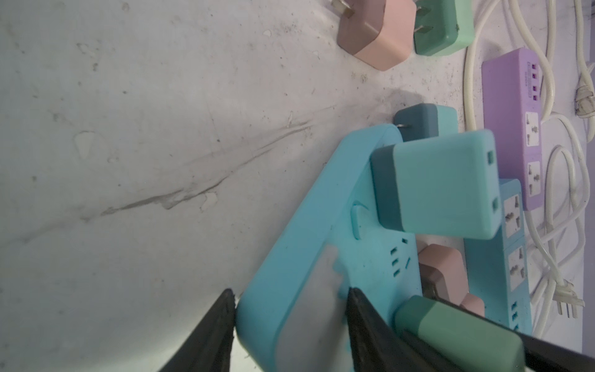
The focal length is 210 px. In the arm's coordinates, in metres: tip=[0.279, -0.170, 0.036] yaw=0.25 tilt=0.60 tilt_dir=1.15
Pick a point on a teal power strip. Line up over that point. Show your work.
Teal power strip: at (496, 257)
Spot straight below the gripper: (292, 304)
Error right in the image: about 0.221 m
Error up in the image: about -0.017 m (measured in the arm's xy plane; from this camera angle, the point appears above the landing spot)
Image right, in the arm's axes = (cos(yaw), sin(yaw)) = (cos(0.25), sin(0.25)) = (0.969, 0.247)
Image up, in the arm's axes = (-sin(yaw), cos(yaw)) = (-0.247, 0.969)
Move = error right * image right + error up * image up = 0.221 * (0.969, 0.247) + (-0.017) * (-0.247, 0.969) = (0.218, 0.038) m
Target = tip + move = (0.279, -0.170) + (0.218, 0.038) = (0.497, -0.132) m
Length of the move = sqrt(0.218^2 + 0.038^2) = 0.221 m
Lined up already (within 0.02 m)? 0.221 >= 0.02, so no
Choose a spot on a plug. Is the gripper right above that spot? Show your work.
Plug: at (375, 36)
Spot straight below the gripper: (292, 304)
Error right in the image: about 0.064 m
Error up in the image: about 0.136 m
Image right, in the arm's axes = (cos(yaw), sin(yaw)) = (cos(0.25), sin(0.25)) = (0.969, 0.247)
Image up, in the arm's axes = (-sin(yaw), cos(yaw)) = (-0.247, 0.969)
Move = error right * image right + error up * image up = 0.064 * (0.969, 0.247) + 0.136 * (-0.247, 0.969) = (0.028, 0.148) m
Target = tip + move = (0.279, -0.170) + (0.028, 0.148) = (0.307, -0.022) m
Length of the move = sqrt(0.028^2 + 0.148^2) = 0.151 m
Lined up (within 0.02 m)? 0.151 >= 0.02, so no
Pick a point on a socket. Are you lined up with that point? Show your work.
Socket: at (509, 73)
Spot straight below the gripper: (292, 304)
Error right in the image: about 0.258 m
Error up in the image: about 0.156 m
Image right, in the arm's axes = (cos(yaw), sin(yaw)) = (cos(0.25), sin(0.25)) = (0.969, 0.247)
Image up, in the arm's axes = (-sin(yaw), cos(yaw)) = (-0.247, 0.969)
Move = error right * image right + error up * image up = 0.258 * (0.969, 0.247) + 0.156 * (-0.247, 0.969) = (0.211, 0.215) m
Target = tip + move = (0.279, -0.170) + (0.211, 0.215) = (0.490, 0.045) m
Length of the move = sqrt(0.211^2 + 0.215^2) = 0.301 m
Lined up (within 0.02 m)? 0.301 >= 0.02, so no
